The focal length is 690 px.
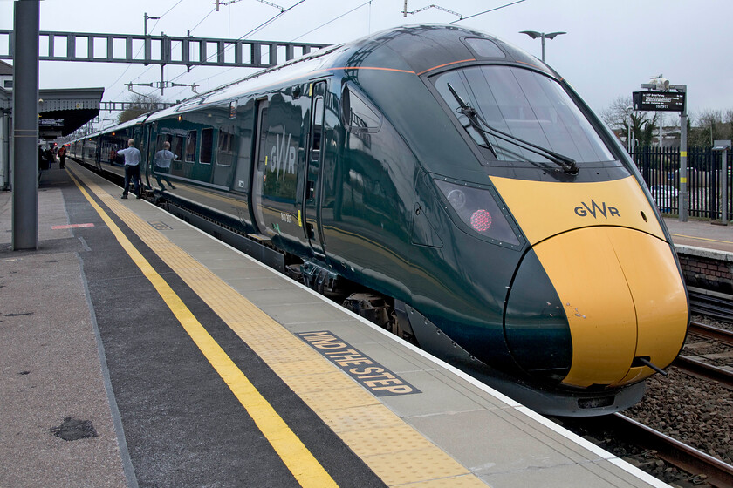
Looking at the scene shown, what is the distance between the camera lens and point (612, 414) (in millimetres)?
5484

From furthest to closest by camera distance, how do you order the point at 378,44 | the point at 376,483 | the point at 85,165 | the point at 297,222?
the point at 85,165 → the point at 297,222 → the point at 378,44 → the point at 376,483

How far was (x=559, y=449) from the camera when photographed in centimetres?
361

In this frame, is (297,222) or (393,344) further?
(297,222)

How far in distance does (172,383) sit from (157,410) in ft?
1.52

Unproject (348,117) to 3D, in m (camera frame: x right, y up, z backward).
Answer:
(-0.16, 1.16, -6.37)

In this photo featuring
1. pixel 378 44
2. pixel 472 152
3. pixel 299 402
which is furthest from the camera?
pixel 378 44

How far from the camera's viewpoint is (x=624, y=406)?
16.0 feet

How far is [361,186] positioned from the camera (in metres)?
6.06

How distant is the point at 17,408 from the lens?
4219mm

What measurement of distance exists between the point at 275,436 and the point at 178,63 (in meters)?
28.5

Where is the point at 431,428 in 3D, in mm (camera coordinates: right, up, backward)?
(362, -1027, -3867)

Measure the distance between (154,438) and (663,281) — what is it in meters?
3.29

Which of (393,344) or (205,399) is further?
(393,344)

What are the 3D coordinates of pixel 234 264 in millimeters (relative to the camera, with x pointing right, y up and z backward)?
(-1766, -274, -9281)

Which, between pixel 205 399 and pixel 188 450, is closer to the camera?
pixel 188 450

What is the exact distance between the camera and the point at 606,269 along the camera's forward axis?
4410 mm

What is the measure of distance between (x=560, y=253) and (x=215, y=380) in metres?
2.43

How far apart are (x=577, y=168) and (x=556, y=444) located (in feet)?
7.21

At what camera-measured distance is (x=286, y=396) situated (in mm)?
4324

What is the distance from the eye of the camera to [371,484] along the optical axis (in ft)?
10.6

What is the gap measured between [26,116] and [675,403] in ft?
31.6

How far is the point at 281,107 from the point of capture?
27.3 ft
